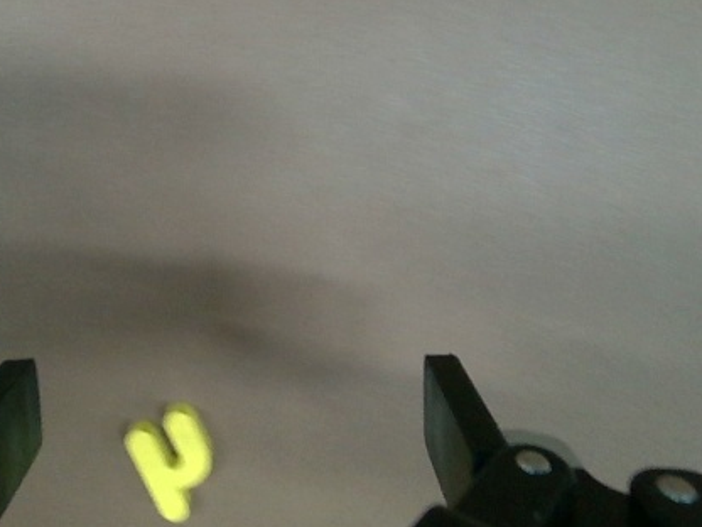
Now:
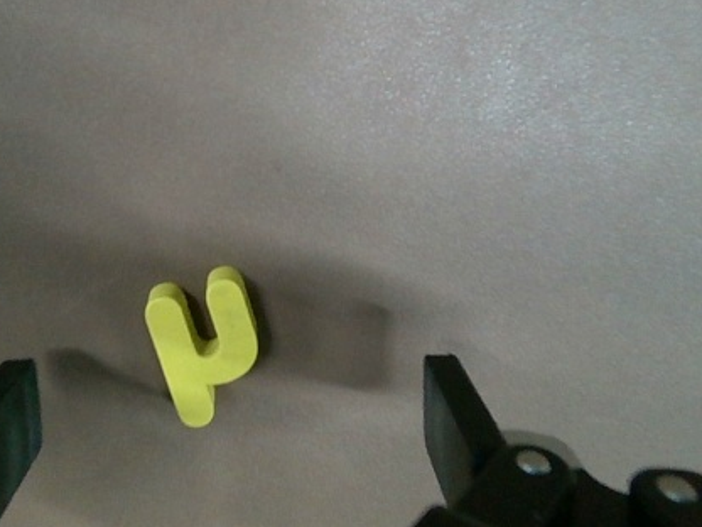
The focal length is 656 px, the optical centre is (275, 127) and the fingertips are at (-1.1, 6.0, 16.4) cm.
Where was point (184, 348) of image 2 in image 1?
[158, 464]
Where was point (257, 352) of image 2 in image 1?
[213, 459]
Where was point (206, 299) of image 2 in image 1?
[168, 427]
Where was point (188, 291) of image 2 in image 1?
[156, 422]
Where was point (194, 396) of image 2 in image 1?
[172, 498]
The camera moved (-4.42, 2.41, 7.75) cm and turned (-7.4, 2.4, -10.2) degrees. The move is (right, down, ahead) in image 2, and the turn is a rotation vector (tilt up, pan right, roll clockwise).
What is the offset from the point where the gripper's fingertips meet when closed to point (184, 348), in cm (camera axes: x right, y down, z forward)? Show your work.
Same point in image 1: (158, 464)
Lens distortion: small
Corrected for the turn = (158, 464) rotated by (7.4, -2.4, 10.2) degrees = (88, 339)
Disparity in x = 88 - 184 = -96 px
Pixels from centre = 88 - 275 = -187 px
Depth = (focal length * move right - pixels from centre * move ahead) / disparity = (656 * (-4.42) - (-187) * 7.75) / (-96) = (-2899.52 - (-1449.25)) / (-96) = -1450.27 / (-96) = 15.1 cm
Right of the camera = (x - centre x) * depth / focal length = (184 - 275) * 15.1 / 656 = -2.1 cm
Down from the camera = (y - centre y) * depth / focal length = (348 - 127) * 15.1 / 656 = 5.1 cm
Offset = (right, down, depth) - fingertips = (-2.1, 5.1, 15.1) - (-1.1, 6.0, 16.4) = (-1.0, -0.9, -1.3) cm
Between the fingers? maybe
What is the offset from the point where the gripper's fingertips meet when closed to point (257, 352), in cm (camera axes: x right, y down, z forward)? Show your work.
Same point in image 1: (213, 459)
Lens distortion: small
Corrected for the turn = (213, 459) rotated by (7.4, -2.4, 10.2) degrees = (141, 343)
Disparity in x = 141 - 257 = -116 px
Pixels from centre = 141 - 275 = -134 px
Depth = (focal length * move right - pixels from centre * move ahead) / disparity = (656 * (-4.42) - (-134) * 7.75) / (-116) = (-2899.52 - (-1038.5)) / (-116) = -1861.02 / (-116) = 16.0 cm
Right of the camera = (x - centre x) * depth / focal length = (257 - 275) * 16.0 / 656 = -0.4 cm
Down from the camera = (y - centre y) * depth / focal length = (352 - 127) * 16.0 / 656 = 5.5 cm
Offset = (right, down, depth) - fingertips = (-0.4, 5.5, 16.0) - (-1.1, 6.0, 16.4) = (0.7, -0.5, -0.4) cm
Between the fingers? yes
